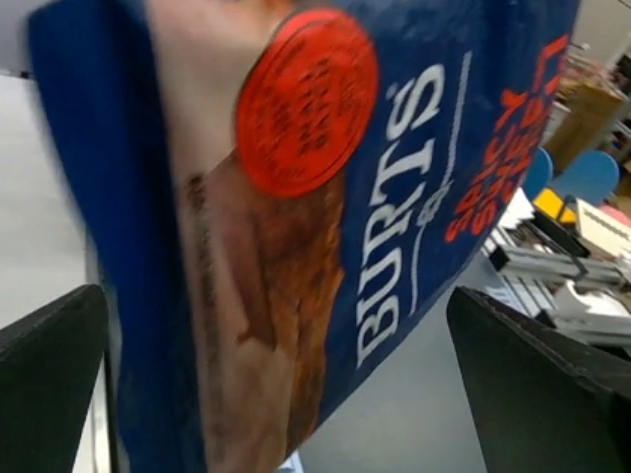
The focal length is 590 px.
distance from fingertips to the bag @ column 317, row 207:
4.2 cm
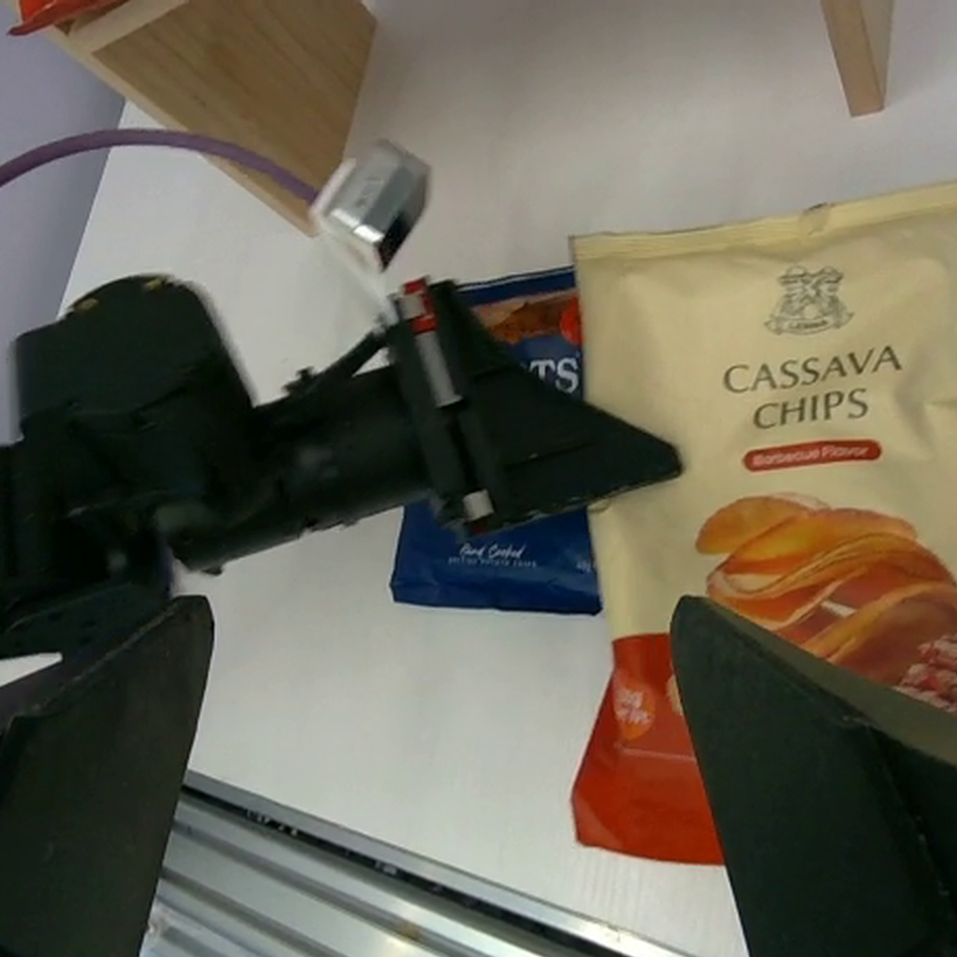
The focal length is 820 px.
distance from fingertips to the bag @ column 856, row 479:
23.5 cm
